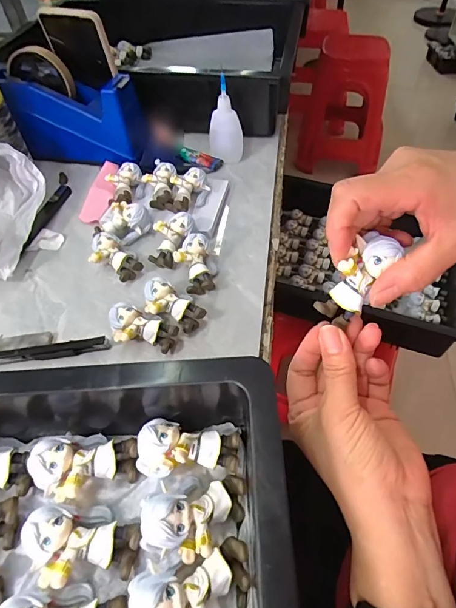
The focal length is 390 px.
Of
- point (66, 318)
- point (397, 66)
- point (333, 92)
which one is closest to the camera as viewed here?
point (66, 318)

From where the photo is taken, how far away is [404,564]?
0.634 feet

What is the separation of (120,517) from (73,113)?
0.456 meters

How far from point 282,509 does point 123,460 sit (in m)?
0.118

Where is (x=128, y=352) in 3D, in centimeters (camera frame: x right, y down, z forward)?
(-8.7, 4.2, 35.1)

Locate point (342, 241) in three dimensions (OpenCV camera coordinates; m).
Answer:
(0.067, -0.037, 0.223)

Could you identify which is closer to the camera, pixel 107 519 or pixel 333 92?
pixel 107 519

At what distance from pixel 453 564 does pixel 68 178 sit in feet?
1.825

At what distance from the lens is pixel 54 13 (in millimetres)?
438

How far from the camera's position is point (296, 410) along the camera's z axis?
262 mm

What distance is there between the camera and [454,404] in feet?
3.667

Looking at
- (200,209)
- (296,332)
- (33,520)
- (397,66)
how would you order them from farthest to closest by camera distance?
(397,66), (296,332), (200,209), (33,520)

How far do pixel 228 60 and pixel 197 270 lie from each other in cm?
50.2

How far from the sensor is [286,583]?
16.3 centimetres

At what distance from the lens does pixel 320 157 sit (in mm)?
1485

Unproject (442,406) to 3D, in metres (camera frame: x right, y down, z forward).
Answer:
(0.630, 0.298, 1.121)

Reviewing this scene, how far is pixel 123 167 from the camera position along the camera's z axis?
464 millimetres

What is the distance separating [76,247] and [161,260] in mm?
108

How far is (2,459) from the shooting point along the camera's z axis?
0.247 m

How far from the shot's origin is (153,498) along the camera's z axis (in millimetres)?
223

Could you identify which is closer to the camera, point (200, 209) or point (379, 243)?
point (379, 243)

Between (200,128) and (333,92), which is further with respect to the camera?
(333,92)

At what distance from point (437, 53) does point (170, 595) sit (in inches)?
73.29
